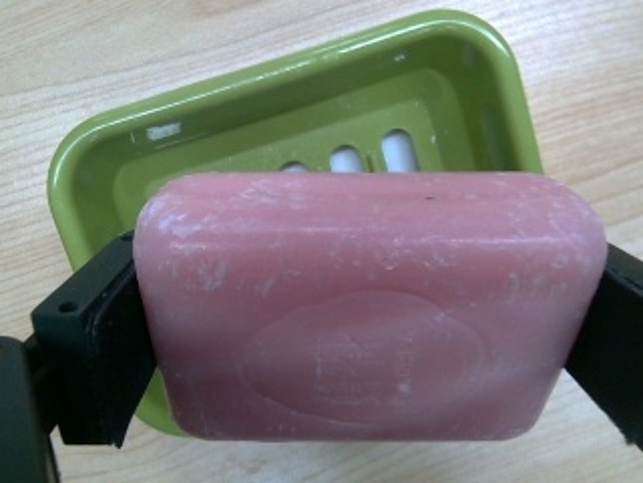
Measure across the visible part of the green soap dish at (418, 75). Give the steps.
Physical size: about 12.6 cm
Edges: (49, 182), (522, 84)
Size in the image = sqrt((522 - 49)^2 + (182 - 84)^2) = 483 px
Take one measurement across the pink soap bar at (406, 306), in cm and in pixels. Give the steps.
Physical size: about 7.4 cm
Edges: (145, 306), (585, 306)
Size in the image = 585 - 145 = 440 px
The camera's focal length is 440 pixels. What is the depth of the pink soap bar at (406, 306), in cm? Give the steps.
Distance = focal length * physical size / size in the image = 440 * 7.4 / 440 = 7.4 cm
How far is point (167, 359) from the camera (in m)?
0.079
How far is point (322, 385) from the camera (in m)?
0.078
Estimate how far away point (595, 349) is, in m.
0.078
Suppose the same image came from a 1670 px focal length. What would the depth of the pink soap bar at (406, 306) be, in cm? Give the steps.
Distance = focal length * physical size / size in the image = 1670 * 7.4 / 440 = 28.1 cm
